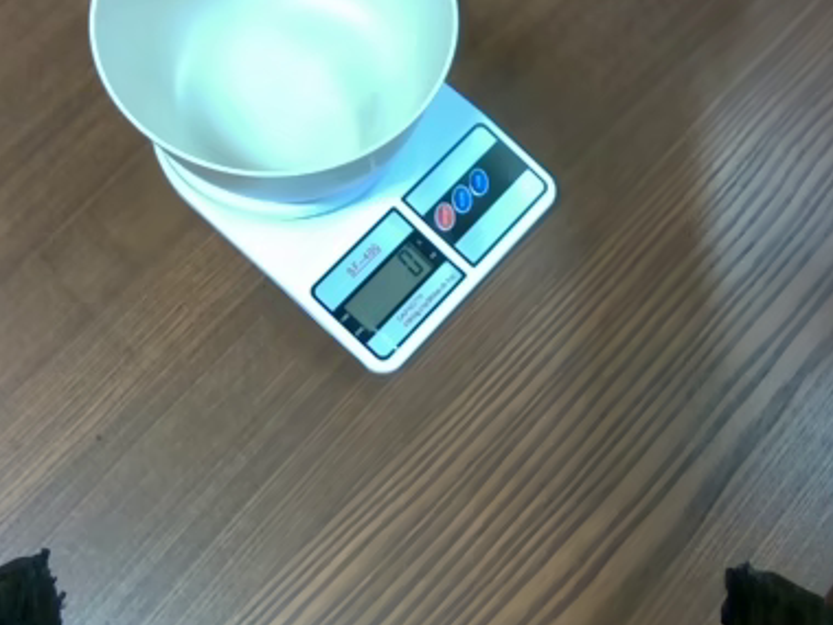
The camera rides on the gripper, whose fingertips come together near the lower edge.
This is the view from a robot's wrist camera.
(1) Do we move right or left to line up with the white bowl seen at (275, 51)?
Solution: Left.
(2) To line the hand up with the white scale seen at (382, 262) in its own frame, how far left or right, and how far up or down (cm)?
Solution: Left 1.2 cm, down 5.4 cm.
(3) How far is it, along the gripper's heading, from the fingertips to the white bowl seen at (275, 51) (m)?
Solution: 0.348 m.
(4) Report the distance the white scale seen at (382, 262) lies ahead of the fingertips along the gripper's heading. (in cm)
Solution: 29.3 cm.
